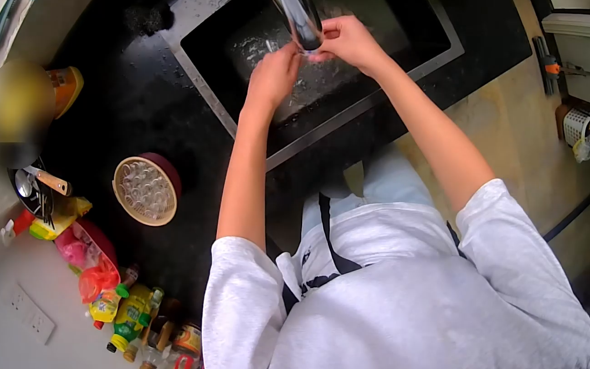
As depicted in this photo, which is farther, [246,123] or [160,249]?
[160,249]

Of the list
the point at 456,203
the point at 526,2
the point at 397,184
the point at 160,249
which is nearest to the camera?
the point at 456,203

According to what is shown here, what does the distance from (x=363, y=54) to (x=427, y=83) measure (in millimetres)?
209

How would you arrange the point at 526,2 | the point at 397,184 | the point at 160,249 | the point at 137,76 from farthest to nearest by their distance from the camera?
the point at 526,2
the point at 160,249
the point at 397,184
the point at 137,76

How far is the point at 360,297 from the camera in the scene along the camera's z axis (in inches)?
13.00

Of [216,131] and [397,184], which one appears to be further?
[397,184]

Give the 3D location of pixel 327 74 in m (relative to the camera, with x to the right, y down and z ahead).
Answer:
(0.074, -0.263, 0.635)

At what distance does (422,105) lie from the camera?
33.2 centimetres

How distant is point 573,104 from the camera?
1.061 m

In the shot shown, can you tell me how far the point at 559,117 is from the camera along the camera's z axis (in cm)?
117.8

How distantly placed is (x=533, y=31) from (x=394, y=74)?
5.069 feet

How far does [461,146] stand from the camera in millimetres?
305

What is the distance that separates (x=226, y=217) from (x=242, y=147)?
0.099 metres

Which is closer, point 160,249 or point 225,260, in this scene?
point 225,260

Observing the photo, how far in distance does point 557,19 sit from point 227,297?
1.819 metres

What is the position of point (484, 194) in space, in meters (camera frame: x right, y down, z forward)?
(0.226, 0.017, 0.284)

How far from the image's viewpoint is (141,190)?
56.2 centimetres

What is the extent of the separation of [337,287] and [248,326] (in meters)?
0.148

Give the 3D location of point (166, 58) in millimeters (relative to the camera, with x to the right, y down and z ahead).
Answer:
(-264, -244, 481)

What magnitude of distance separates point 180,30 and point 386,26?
1.557ft

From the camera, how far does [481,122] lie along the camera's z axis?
4.169ft

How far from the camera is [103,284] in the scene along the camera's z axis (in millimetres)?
623

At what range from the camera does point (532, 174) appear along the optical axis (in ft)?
4.470
